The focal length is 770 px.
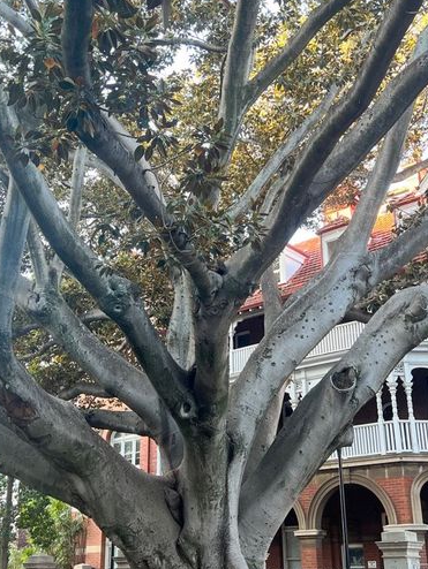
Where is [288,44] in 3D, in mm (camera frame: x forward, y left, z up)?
(9880, -960, 3083)

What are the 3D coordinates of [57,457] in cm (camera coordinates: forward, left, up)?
(980, 198, -219)

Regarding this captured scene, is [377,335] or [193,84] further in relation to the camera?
[193,84]

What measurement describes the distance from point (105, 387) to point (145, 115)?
15.4 feet

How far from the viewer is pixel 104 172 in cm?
1302

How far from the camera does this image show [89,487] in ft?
33.4

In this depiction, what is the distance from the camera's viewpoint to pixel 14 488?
24102mm

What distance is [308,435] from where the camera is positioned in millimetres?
10745

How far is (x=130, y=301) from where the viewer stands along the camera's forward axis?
857 centimetres

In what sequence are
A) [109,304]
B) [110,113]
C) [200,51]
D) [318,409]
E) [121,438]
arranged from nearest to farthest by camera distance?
[110,113] < [109,304] < [318,409] < [200,51] < [121,438]

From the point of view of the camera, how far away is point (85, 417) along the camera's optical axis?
11.9 m

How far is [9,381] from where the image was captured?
28.8ft

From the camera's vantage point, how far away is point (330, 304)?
1090 centimetres

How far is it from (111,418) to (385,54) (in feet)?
26.2

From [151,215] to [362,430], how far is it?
15.8 meters

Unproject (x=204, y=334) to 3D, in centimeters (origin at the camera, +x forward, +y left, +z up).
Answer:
(859, 10, -55)

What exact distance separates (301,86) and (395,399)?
11.4 meters

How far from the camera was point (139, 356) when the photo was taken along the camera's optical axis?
8939 millimetres

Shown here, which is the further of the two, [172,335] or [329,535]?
[329,535]

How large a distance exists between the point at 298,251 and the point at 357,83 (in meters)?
20.5

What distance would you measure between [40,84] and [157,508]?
20.9 feet

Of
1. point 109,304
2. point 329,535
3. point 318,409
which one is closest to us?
point 109,304
